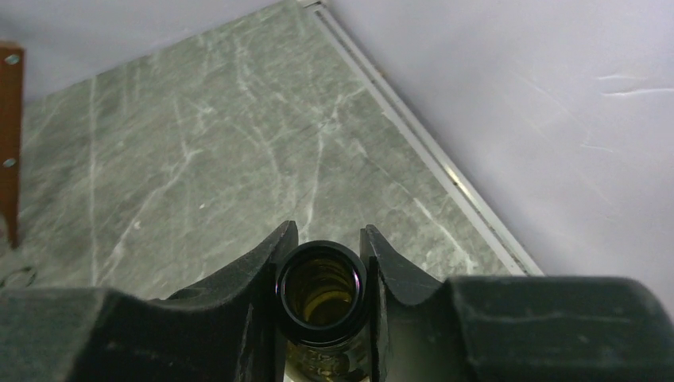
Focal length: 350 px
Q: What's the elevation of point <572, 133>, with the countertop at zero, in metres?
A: 0.135 meters
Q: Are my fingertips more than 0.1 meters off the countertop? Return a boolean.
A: True
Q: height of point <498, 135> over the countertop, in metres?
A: 0.064 meters
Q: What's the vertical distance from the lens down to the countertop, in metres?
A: 0.387 meters
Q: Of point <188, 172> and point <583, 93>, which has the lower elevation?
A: Point <188, 172>
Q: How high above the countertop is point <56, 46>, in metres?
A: 0.053 meters
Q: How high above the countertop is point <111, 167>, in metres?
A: 0.000 meters
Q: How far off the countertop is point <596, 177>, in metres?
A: 0.119 meters
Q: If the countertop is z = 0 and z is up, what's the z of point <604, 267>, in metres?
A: 0.046 meters
